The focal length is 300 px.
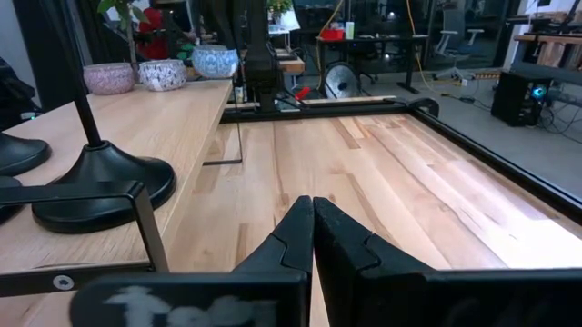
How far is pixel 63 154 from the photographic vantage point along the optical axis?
0.719 feet

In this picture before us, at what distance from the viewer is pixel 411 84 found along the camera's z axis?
186.41 inches

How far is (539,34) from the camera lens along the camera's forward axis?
307.2cm

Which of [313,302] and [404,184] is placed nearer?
[313,302]

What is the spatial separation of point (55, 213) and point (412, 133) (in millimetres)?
623

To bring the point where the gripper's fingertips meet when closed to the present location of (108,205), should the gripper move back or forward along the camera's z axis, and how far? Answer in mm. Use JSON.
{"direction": "forward", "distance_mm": 27}

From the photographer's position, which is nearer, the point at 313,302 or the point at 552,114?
the point at 313,302

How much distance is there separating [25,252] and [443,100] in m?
4.472

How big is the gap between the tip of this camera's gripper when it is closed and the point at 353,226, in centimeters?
3.1

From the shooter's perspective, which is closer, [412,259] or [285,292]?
[285,292]

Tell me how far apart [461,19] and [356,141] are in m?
5.240

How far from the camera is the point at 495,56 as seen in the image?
4652 mm

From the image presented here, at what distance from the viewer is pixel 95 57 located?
0.647 meters

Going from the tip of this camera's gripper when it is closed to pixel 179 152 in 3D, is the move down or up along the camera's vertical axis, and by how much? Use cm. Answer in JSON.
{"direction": "up", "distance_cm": 2.7}

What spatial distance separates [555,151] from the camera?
8.111 ft

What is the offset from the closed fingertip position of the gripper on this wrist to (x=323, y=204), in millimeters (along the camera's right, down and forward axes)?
(0, -5, -12)

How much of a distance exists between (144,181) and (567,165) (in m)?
3.044

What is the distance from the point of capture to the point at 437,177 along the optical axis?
45.9 cm

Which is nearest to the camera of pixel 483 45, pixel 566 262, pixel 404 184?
pixel 566 262

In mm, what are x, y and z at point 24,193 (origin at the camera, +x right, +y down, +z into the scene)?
(-95, 11, 104)

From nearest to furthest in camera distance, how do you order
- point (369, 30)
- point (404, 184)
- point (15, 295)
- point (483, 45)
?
point (15, 295) → point (404, 184) → point (369, 30) → point (483, 45)

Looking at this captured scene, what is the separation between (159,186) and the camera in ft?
0.513

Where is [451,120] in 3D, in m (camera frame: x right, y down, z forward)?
(1.785, -0.471, 3.236)

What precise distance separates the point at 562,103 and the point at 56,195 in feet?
13.526

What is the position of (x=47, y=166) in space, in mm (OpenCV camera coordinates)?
(-169, 3, 203)

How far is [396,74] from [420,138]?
468.1 centimetres

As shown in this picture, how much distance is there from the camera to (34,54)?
3.057 m
